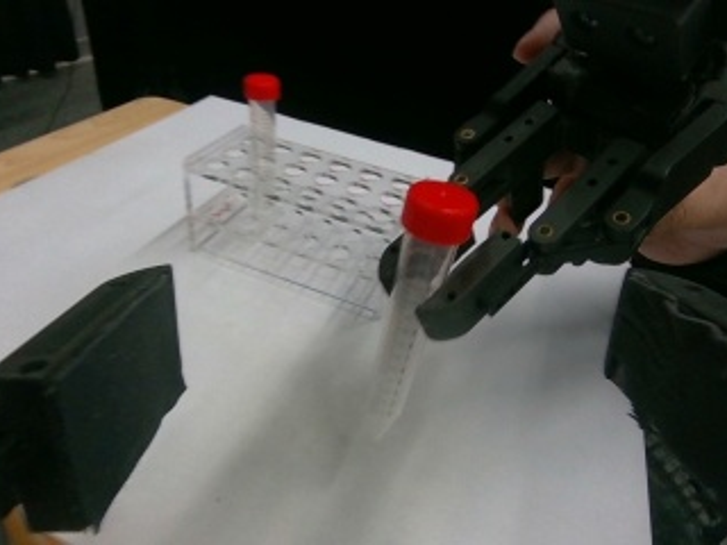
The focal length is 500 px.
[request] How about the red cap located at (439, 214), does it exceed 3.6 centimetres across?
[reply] no
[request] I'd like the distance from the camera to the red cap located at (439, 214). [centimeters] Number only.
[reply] 13.6
